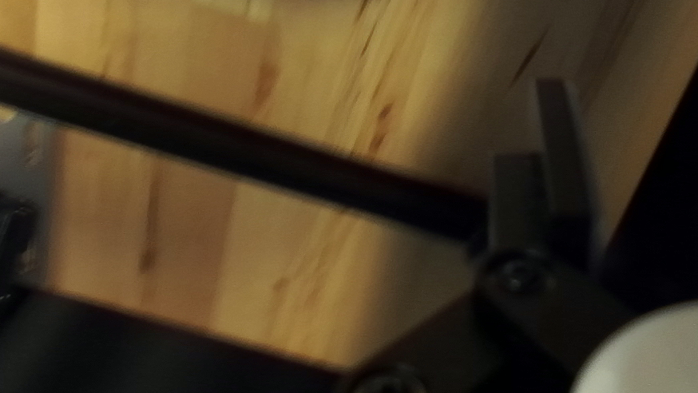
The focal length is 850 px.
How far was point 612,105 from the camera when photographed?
1.242 feet

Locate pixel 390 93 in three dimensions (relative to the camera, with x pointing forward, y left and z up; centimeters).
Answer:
(40.0, -2.0, 4.9)

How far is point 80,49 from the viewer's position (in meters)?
0.423

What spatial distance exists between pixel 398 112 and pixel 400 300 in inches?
4.74

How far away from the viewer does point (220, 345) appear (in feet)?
1.825

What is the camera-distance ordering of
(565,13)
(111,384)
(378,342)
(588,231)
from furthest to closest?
(111,384) > (378,342) > (565,13) > (588,231)

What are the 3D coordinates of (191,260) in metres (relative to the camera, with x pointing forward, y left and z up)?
(0.490, 0.085, -0.034)

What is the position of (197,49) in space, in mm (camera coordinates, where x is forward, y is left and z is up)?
(409, 70, 70)

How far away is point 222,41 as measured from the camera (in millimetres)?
403

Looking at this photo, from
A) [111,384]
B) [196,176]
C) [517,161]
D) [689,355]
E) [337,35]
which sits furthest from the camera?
[111,384]

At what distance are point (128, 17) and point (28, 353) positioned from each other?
28.4 centimetres

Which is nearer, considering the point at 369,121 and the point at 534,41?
the point at 534,41

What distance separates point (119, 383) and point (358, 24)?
30.2 cm

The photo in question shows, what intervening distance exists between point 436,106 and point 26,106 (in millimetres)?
193

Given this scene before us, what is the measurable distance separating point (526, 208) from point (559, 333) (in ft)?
0.093

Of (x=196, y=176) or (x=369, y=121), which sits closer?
(x=369, y=121)

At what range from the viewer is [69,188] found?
475 mm

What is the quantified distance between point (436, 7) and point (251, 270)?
0.192 metres

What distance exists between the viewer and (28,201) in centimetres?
47.9

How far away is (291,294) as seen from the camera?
49.0cm

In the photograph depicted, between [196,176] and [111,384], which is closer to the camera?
[196,176]

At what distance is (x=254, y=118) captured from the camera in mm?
425

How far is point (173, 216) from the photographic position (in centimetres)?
47.2
